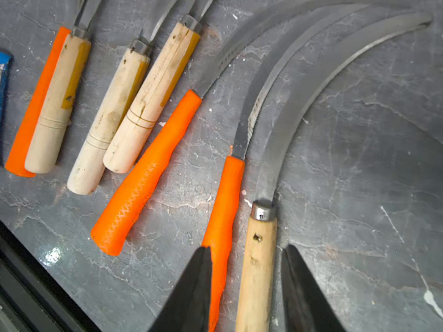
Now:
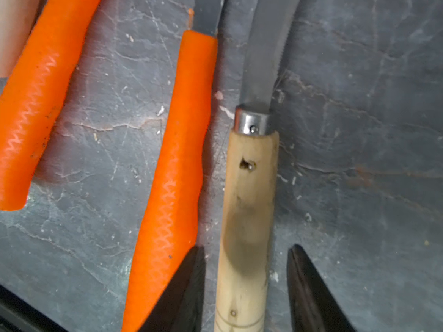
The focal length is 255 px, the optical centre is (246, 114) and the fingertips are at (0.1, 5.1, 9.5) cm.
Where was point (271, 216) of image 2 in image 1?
[272, 273]
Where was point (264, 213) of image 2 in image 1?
[267, 270]
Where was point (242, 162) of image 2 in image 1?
[254, 235]
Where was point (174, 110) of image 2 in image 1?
[218, 199]
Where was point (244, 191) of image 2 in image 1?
[255, 254]
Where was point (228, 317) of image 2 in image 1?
out of view
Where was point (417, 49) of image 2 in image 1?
[354, 176]
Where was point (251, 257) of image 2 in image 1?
[258, 298]
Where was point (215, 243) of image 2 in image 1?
[236, 291]
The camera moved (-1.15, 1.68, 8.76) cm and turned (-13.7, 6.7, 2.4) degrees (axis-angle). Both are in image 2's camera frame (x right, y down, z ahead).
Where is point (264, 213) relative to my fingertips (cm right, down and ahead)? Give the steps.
Match in image 1: (267, 270)
Lens distortion: small
Without the rotation = (267, 270) rotated by (13.7, -6.7, -2.4) degrees = (241, 195)
Disparity in x = 241 - 264 = -23 px
Pixels from centre = 241 - 246 = -5 px
Depth = (focal length * move right - pixels from centre * move ahead) / disparity = (255 * (-1.15) - (-5) * 8.76) / (-23) = (-293.25 - (-43.8)) / (-23) = -249.45 / (-23) = 10.8 cm
Right of the camera ~ 0.7 cm
Down from the camera ~ 3.9 cm
Offset = (right, down, depth) - fingertips = (0.7, 3.9, 10.8) - (0.1, 5.1, 9.5) = (0.6, -1.2, 1.3) cm
Would closing now pinch that exact spot? no
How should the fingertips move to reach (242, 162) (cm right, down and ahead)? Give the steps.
Match in image 1: (254, 235)
Lens distortion: small
Without the rotation = (254, 235) rotated by (13.7, -6.7, -2.4) degrees = (228, 167)
Disparity in x = 228 - 242 = -14 px
Pixels from centre = 228 - 246 = -18 px
Depth = (focal length * move right - pixels from centre * move ahead) / disparity = (255 * (-1.15) - (-18) * 8.76) / (-14) = (-293.25 - (-157.68)) / (-14) = -135.57 / (-14) = 9.7 cm
Right of the camera = (x - centre x) * depth / focal length = (242 - 246) * 9.7 / 255 = -0.2 cm
Down from the camera = (y - centre y) * depth / focal length = (162 - 114) * 9.7 / 255 = 1.8 cm
Offset = (right, down, depth) - fingertips = (-0.2, 1.8, 9.7) - (0.1, 5.1, 9.5) = (-0.3, -3.3, 0.2) cm
Would closing now pinch that exact spot? no
